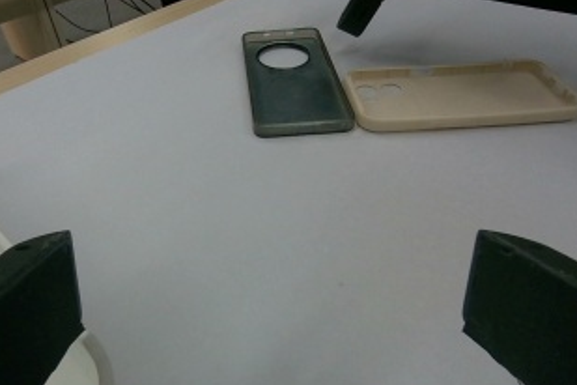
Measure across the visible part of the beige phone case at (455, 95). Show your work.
True size ≈ 17.8 cm
Edge pixels: (351, 102), (571, 89)
Size in pixels = √((571 - 351)² + (102 - 89)²) = 220 px
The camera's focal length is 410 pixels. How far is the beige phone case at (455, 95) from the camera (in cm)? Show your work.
Depth = focal length · true size / size in pixels = 410 · 17.8 / 220 = 33.2 cm
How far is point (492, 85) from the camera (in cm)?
34.7
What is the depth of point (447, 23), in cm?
43.7
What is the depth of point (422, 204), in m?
0.257
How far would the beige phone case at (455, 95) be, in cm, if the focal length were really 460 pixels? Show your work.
Depth = focal length · true size / size in pixels = 460 · 17.8 / 220 = 37.2 cm
